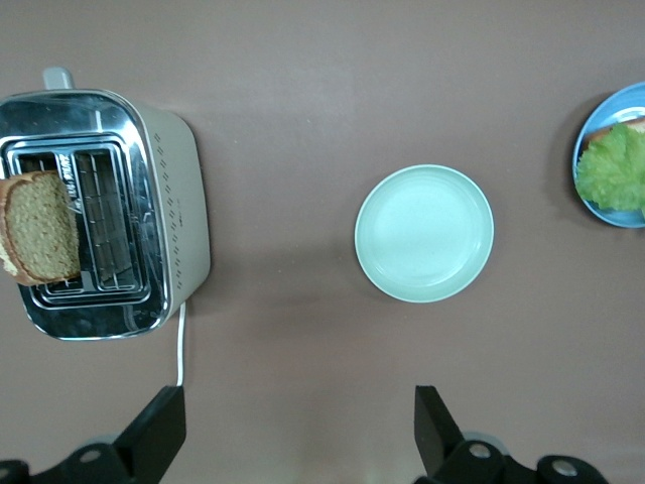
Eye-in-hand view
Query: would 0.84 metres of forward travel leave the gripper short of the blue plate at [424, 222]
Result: no
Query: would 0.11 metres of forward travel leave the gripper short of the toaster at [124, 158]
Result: yes
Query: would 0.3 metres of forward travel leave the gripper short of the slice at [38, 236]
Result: no
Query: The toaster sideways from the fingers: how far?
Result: 0.181 metres left
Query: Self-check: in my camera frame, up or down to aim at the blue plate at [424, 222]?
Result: up
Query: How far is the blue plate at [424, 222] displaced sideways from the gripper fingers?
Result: 0.153 metres right
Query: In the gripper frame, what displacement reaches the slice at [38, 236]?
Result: 0.259 metres left, 0.054 metres up, 0.203 metres forward
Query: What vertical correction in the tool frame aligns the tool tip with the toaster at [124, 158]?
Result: 0.127 metres up
